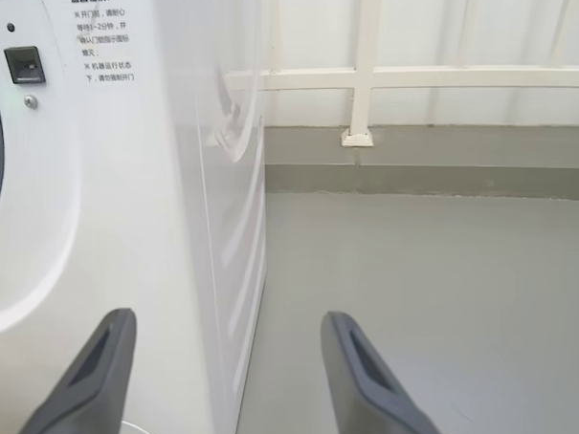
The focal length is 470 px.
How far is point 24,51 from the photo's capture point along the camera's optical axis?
0.857 feet

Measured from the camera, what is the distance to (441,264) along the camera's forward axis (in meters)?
0.866

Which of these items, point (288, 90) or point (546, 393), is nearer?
point (546, 393)

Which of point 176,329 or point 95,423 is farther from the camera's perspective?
point 176,329

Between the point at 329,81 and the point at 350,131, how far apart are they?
0.129 metres

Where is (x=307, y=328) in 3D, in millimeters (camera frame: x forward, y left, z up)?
(713, -29, -172)

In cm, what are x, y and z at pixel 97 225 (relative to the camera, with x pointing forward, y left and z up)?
(30.3, 13.0, -0.6)

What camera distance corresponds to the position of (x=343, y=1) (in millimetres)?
1008

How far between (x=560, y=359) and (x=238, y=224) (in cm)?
49.2

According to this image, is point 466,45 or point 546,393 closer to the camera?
point 546,393

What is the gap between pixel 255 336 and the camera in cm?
69.0

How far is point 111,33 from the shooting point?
24.0cm

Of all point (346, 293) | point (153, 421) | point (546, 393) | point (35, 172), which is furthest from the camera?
point (346, 293)

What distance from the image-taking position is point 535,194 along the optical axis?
42.33 inches

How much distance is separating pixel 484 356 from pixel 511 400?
7.6 cm

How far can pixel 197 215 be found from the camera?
0.323 metres

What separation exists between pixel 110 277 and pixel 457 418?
1.537ft

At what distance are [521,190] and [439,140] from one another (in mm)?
210

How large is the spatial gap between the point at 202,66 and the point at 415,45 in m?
0.861

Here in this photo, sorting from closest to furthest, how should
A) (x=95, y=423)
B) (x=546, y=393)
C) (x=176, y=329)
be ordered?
(x=95, y=423) → (x=176, y=329) → (x=546, y=393)

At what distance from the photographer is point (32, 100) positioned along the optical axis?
0.276 m

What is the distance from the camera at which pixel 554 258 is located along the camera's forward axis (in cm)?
88.4

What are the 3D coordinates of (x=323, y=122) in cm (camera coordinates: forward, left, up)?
(117.3, -8.2, 22.3)
